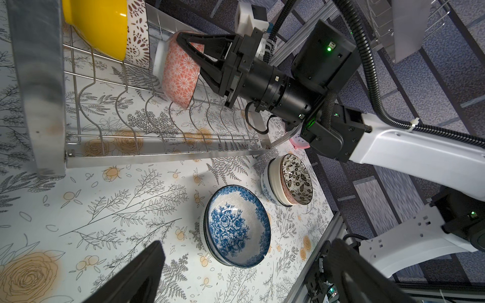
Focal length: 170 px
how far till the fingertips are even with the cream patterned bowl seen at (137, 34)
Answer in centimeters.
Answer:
21.0
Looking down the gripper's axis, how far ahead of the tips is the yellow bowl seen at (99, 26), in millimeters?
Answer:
190
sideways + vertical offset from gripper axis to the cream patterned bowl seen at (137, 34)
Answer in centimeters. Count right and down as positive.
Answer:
[-14.5, -11.6]
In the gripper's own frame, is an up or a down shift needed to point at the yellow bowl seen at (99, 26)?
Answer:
up
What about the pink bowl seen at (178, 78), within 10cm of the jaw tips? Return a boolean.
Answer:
false
